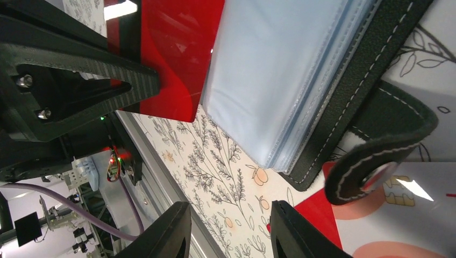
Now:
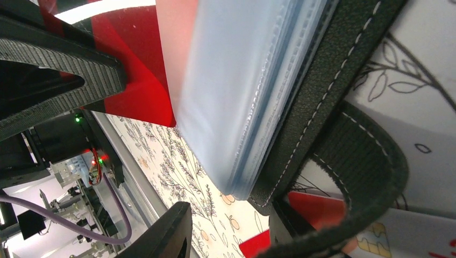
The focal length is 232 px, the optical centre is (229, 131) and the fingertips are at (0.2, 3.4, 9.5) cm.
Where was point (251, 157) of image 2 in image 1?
[294, 133]
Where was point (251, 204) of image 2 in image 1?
[287, 181]
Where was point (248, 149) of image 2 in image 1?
[292, 125]
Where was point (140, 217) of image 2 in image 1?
[155, 214]
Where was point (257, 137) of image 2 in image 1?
[300, 115]
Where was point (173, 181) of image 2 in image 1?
[201, 171]
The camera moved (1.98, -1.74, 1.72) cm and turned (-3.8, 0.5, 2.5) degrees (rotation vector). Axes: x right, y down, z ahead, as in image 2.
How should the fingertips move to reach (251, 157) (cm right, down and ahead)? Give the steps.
In image 1: (294, 133)
Lens distortion: small
Corrected for the turn = (294, 133) rotated by (3.8, -0.5, -2.5) degrees = (292, 115)
Parallax in y = 115 − 157 = -42 px
Pixels from centre = 115 − 131 = -16 px
Depth = (focal length × move down − pixels from centre × move ahead) / parallax = (232 × (-1.74) − (-16) × 1.72) / (-42) = (-403.68 − (-27.52)) / (-42) = -376.16 / (-42) = 9.0 cm
Right of the camera = (x − centre x) × depth / focal length = (251 − 229) × 9.0 / 232 = 0.9 cm
Down from the camera = (y − centre y) × depth / focal length = (157 − 131) × 9.0 / 232 = 1.0 cm
Offset = (right, down, depth) − fingertips = (0.9, 1.0, 9.0) − (0.2, 3.4, 9.5) = (0.7, -2.4, -0.5) cm
If I closed now, would that point be between the fingertips? no
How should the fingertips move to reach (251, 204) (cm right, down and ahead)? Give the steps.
In image 1: (287, 181)
Lens distortion: small
Corrected for the turn = (287, 181) rotated by (3.8, -0.5, -2.5) degrees = (286, 163)
Parallax in y = 163 − 204 = -41 px
Pixels from centre = 163 − 131 = 32 px
Depth = (focal length × move down − pixels from centre × move ahead) / parallax = (232 × (-1.74) − 32 × 1.72) / (-41) = (-403.68 − 55.04) / (-41) = -458.72 / (-41) = 11.2 cm
Right of the camera = (x − centre x) × depth / focal length = (251 − 229) × 11.2 / 232 = 1.1 cm
Down from the camera = (y − centre y) × depth / focal length = (204 − 131) × 11.2 / 232 = 3.5 cm
Offset = (right, down, depth) − fingertips = (1.1, 3.5, 11.2) − (0.2, 3.4, 9.5) = (0.9, 0.1, 1.7) cm
If I closed now, would that point be between the fingertips? maybe
